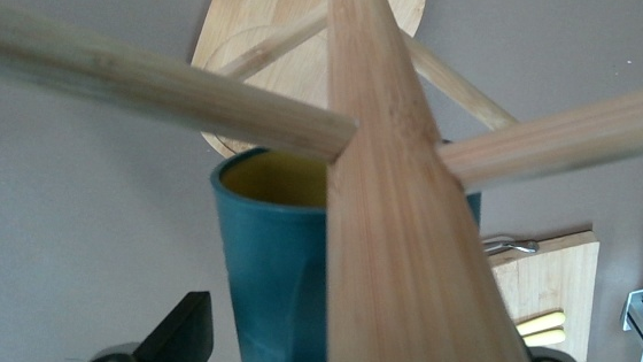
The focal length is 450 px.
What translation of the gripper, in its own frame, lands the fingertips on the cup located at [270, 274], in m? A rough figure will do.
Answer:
0.01 to the left, then 0.04 up, then 0.06 back
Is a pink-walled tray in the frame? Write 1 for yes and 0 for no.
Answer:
0
